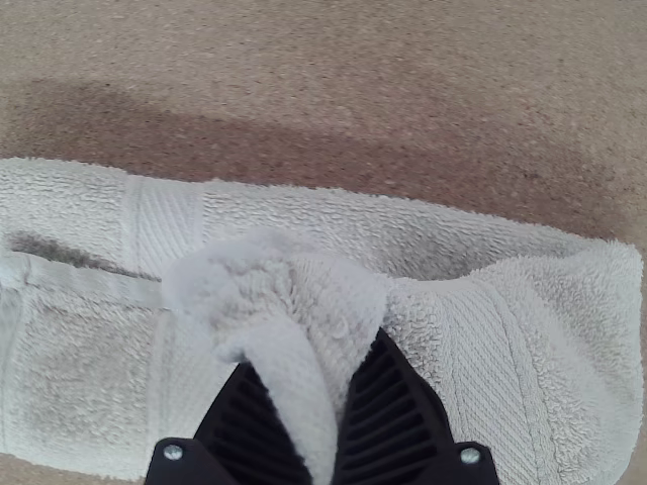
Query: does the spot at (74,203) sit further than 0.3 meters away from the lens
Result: No.
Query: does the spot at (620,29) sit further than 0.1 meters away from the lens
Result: Yes.
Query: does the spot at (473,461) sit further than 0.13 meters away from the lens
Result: No.
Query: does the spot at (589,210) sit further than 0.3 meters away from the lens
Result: No.
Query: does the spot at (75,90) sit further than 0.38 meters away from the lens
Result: No.
